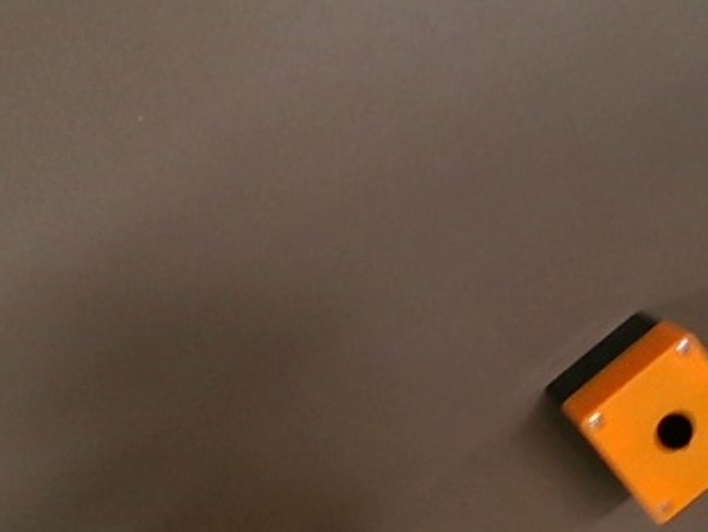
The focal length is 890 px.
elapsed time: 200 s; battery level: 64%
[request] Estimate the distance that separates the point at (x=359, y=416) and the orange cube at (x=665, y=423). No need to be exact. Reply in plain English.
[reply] Roughly 166 mm.
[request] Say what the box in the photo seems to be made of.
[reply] It looks like it is made of hard plastic, with metal screws at its corners.
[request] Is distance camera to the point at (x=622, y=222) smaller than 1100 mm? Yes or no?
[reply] Yes.
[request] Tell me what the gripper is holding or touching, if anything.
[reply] No gripper is visible in the photo, and nothing can be seen being held.
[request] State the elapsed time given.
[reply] The elapsed time is 200 s.
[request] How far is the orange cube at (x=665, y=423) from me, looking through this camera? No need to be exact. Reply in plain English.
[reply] Estimated at 449 mm.
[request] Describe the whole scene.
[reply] An orange and black box with a round dark hole in its face sits at the lower right, partly cut off by the edge of the photo. The rest of the view is a plain, brownish-grey surface with soft shadows on it.
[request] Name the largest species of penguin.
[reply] The emperor penguin
